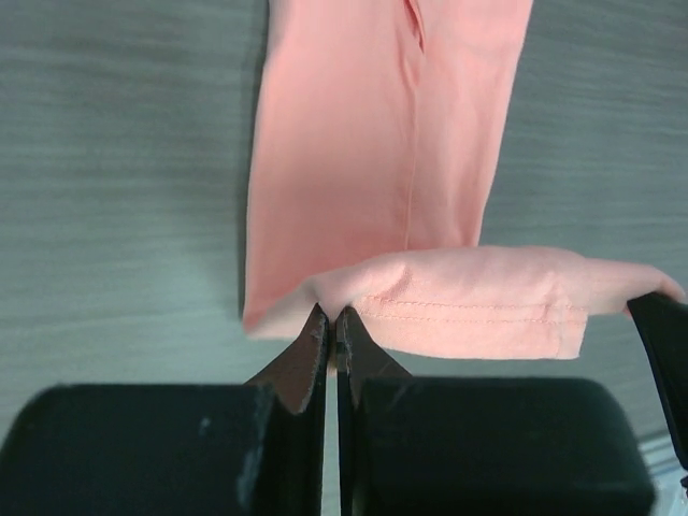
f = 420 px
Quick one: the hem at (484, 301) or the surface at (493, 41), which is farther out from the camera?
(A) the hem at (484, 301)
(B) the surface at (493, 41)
B

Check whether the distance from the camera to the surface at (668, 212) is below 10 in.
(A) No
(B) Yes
A

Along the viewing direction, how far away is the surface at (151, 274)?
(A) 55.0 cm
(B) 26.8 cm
B

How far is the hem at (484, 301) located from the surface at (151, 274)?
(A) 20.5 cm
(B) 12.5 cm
A

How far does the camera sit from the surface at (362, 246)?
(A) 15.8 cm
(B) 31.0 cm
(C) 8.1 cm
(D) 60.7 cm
B

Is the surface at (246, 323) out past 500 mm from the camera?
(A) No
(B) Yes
A

